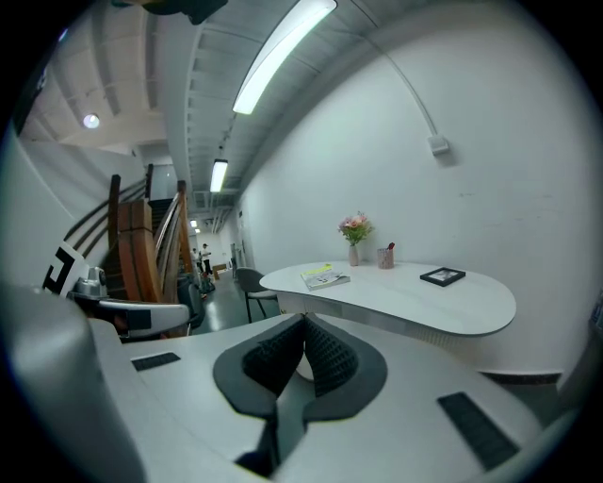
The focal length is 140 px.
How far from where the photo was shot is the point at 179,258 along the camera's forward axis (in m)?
2.24

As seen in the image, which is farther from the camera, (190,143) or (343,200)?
(190,143)

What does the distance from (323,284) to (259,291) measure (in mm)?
1027

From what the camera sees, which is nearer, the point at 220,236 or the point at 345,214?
the point at 345,214

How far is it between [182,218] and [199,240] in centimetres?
188.3

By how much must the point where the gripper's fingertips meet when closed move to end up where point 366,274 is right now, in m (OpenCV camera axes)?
(0.314, 0.090, 0.558)

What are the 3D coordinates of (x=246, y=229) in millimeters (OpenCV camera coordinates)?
(-1441, -399, 3384)

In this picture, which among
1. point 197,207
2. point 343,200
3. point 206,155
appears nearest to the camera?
point 343,200

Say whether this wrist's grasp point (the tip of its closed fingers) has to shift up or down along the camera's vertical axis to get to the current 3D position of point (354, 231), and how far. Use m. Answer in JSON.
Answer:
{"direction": "up", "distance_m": 0.135}

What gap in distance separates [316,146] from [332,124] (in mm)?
240

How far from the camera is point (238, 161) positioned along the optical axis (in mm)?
2475

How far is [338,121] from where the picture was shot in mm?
899

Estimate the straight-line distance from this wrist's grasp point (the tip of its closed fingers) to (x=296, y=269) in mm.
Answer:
933

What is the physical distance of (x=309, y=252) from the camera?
1445 mm

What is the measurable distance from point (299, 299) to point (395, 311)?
50.3 cm

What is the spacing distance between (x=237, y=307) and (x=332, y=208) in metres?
2.39

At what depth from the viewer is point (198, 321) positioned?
1.77 m

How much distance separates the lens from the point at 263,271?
274.4 cm

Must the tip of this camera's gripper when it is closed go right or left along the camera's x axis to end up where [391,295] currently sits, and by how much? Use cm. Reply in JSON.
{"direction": "right", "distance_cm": 29.2}

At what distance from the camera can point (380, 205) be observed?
803 mm

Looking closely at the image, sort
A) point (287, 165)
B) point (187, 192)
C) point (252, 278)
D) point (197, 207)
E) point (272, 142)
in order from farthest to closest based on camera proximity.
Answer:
point (197, 207) → point (187, 192) → point (272, 142) → point (287, 165) → point (252, 278)

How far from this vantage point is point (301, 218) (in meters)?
1.48

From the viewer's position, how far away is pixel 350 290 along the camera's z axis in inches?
20.75

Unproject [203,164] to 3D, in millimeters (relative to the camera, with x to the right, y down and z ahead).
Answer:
(-1989, -1592, 2234)

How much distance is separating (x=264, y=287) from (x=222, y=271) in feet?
14.45

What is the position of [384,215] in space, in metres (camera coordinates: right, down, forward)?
(0.485, -0.183, 0.789)

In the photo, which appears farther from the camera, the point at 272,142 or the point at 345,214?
the point at 272,142
